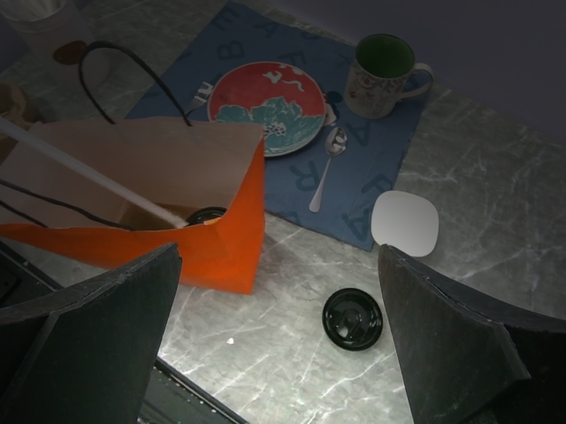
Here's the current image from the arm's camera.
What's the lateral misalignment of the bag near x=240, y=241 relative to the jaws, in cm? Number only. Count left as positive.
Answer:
+5
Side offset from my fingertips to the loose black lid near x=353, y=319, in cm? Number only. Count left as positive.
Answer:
-10
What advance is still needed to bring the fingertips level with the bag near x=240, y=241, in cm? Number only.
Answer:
14
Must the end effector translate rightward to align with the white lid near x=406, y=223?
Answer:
Yes
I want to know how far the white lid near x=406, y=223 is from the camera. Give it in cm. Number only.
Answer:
54
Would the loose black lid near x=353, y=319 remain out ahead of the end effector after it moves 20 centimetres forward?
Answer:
No
